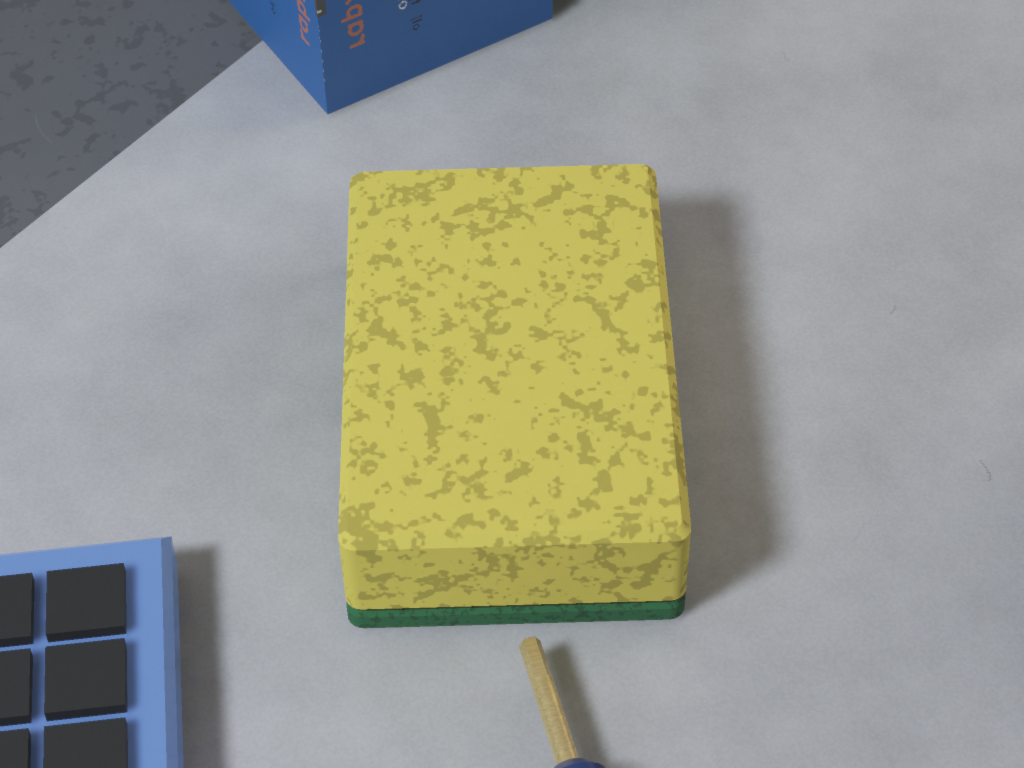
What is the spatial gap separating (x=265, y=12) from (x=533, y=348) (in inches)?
6.05

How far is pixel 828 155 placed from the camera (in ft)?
1.84

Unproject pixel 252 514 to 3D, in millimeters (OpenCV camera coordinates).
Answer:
(-58, 29, 486)

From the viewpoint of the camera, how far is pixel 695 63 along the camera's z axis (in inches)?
22.97

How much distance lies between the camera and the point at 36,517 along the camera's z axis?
0.49 m

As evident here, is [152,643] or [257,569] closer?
[152,643]

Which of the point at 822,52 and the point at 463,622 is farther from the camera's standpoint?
the point at 822,52

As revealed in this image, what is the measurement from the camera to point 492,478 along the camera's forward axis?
453 mm

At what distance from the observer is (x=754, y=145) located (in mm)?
562

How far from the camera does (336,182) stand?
0.56 meters

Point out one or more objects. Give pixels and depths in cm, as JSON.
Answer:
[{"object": "sponge", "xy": [510, 400], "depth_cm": 46.7}]

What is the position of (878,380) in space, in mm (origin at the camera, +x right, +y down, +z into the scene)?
(85, -1, 510)

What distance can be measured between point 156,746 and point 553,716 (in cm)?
7.9

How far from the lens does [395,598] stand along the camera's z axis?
0.46 metres

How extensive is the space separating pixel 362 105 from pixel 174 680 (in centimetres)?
18.9

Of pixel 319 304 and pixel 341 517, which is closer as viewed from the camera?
pixel 341 517

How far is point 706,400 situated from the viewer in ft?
1.66

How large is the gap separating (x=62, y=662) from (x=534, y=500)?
0.10 meters
